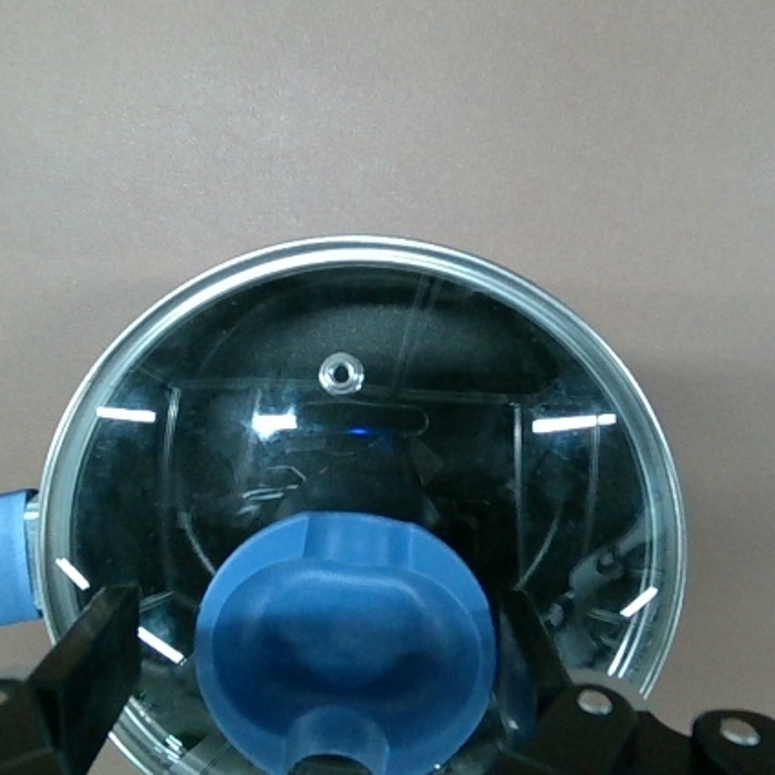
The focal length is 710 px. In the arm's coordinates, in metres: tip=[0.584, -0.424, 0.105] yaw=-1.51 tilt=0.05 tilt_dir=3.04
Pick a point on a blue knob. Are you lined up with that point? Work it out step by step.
Blue knob: at (345, 639)
Going straight down, the gripper lands at: (315, 612)
Gap right in the image ≈ 0.008 m
Gap up in the image ≈ 0.007 m (measured in the arm's xy plane; from this camera angle, the point appears below the landing spot)
Image right, in the arm's axes = (cos(yaw), sin(yaw)) = (cos(-1.51), sin(-1.51)) = (0.061, -0.998)
Image up, in the arm's axes = (-sin(yaw), cos(yaw)) = (0.998, 0.061)
Move = gap right × image right + gap up × image up = 0.008 × (0.061, -0.998) + 0.007 × (0.998, 0.061) = (0.007, -0.008) m
New position = tip + move = (0.584, -0.424) + (0.007, -0.008) = (0.591, -0.432) m
Length of the move = √(0.007² + (-0.008)²) = 0.011 m
Lined up (within 0.02 m)? 0.011 < 0.02, so yes
